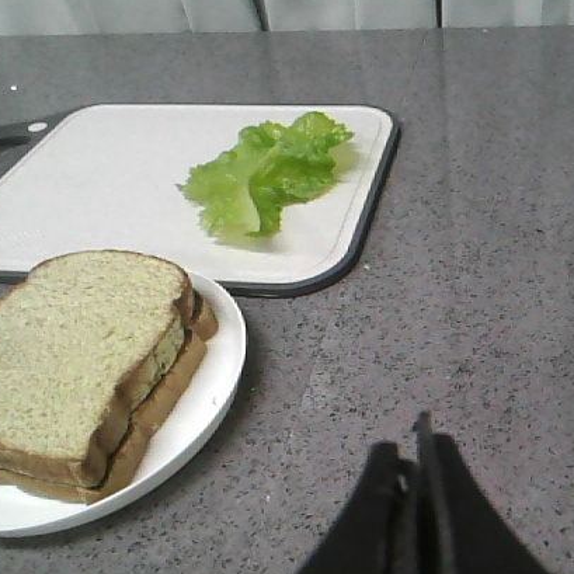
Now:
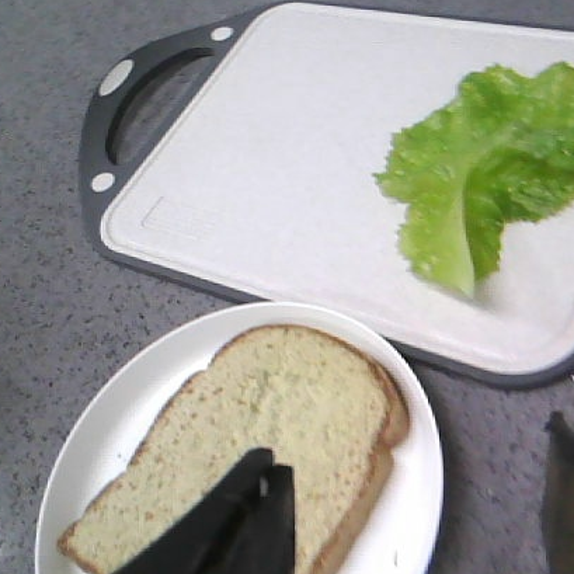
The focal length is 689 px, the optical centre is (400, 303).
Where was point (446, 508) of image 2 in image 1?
[252, 367]
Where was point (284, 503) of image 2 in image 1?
on the gripper
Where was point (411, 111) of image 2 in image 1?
[204, 156]
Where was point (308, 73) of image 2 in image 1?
[117, 143]
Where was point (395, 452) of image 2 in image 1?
[208, 341]
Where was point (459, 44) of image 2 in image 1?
[239, 118]
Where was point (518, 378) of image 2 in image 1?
[300, 283]
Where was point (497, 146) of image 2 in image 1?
[270, 155]
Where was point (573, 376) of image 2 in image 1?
[340, 281]
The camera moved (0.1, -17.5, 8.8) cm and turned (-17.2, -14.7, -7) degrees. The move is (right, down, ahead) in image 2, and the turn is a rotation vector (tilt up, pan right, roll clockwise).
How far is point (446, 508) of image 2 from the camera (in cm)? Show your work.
In image 1: (252, 367)
Lens distortion: small
Without the rotation = (252, 367) rotated by (17.2, 14.7, 7) degrees = (437, 150)
Disparity in y = 150 - 508 = -358 px
Pixels from centre = 150 - 303 = -153 px
Depth = (focal length · move down - pixels from centre · move ahead) / disparity = (689 · (-17.5) - (-153) · 8.8) / (-358) = (-12057.5 - (-1346.4)) / (-358) = -10711.1 / (-358) = 29.9 cm
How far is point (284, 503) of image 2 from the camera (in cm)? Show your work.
In image 1: it moves with the camera, so can't triangulate
Depth by eye ≈ 10.8 cm
